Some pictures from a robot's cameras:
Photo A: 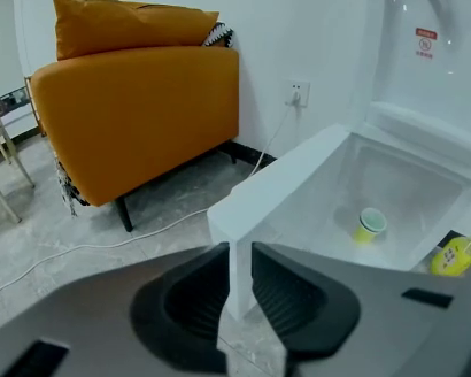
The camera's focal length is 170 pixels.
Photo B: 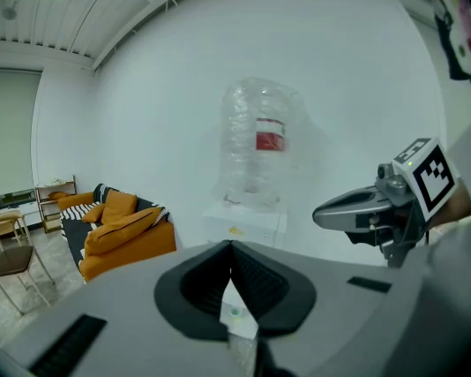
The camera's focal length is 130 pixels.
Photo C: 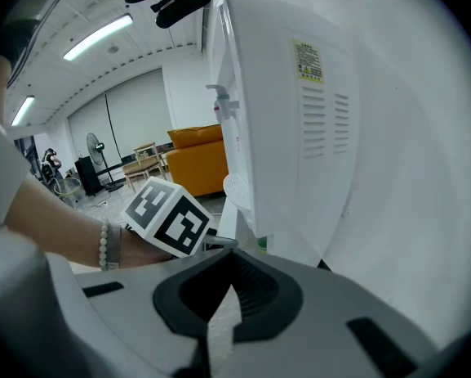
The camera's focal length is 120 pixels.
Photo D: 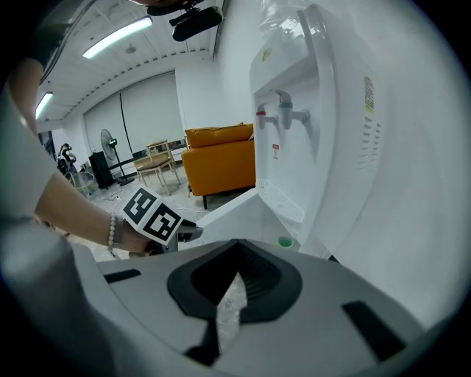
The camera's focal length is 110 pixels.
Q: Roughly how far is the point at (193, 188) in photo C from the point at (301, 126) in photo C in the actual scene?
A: 906 mm
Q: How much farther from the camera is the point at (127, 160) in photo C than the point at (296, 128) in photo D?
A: 2401 mm
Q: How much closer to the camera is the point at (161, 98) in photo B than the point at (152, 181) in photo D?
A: 1040 mm
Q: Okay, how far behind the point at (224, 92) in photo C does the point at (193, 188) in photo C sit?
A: 759 mm
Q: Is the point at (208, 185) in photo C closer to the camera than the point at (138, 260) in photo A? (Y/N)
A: N
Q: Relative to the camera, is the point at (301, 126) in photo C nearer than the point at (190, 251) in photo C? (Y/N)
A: N
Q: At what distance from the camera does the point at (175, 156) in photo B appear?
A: 830 mm
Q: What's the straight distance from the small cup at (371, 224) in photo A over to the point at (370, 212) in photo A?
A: 31 mm
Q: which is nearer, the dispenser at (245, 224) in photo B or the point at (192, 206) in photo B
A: the dispenser at (245, 224) in photo B
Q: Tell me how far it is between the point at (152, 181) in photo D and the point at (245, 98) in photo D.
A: 2121 mm
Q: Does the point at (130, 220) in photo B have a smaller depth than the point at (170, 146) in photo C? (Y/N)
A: Y
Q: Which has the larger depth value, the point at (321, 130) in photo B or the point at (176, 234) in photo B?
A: the point at (176, 234) in photo B
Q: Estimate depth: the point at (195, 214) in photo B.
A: 866 mm
